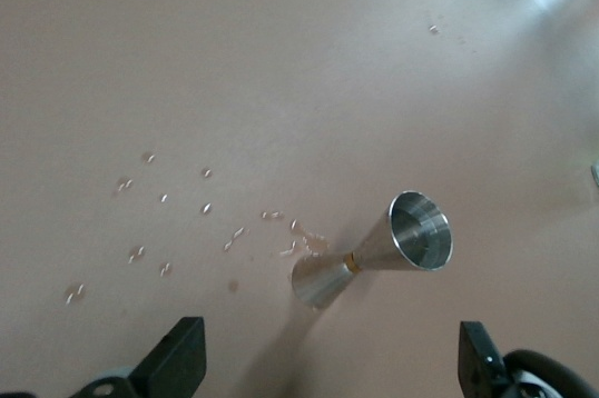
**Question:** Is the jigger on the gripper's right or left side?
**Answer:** The jigger? right.

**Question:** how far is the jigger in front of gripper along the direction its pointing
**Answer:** Looks like 10.8 centimetres.

